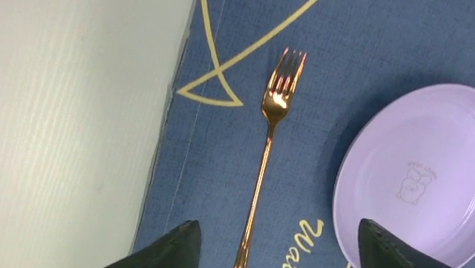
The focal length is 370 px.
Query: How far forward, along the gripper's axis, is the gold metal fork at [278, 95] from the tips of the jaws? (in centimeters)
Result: 16.0 cm
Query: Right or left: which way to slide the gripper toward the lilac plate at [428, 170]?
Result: Right
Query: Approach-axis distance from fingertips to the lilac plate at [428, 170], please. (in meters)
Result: 0.158 m
